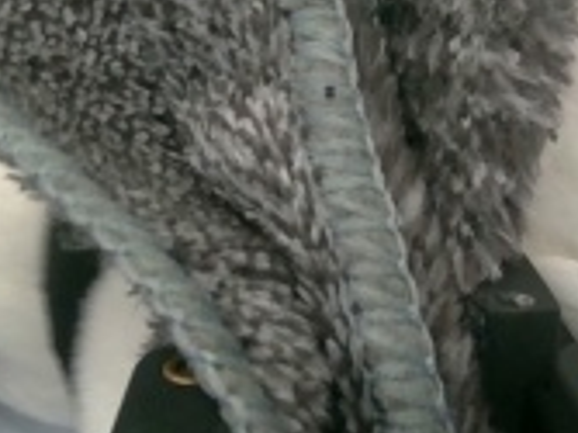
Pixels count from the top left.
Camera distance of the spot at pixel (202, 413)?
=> 2.8 in
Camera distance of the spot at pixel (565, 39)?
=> 3.5 in
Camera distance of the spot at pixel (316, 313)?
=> 3.0 in
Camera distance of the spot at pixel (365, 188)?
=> 3.0 in
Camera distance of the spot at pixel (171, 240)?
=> 3.1 in
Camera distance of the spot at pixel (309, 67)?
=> 3.0 in
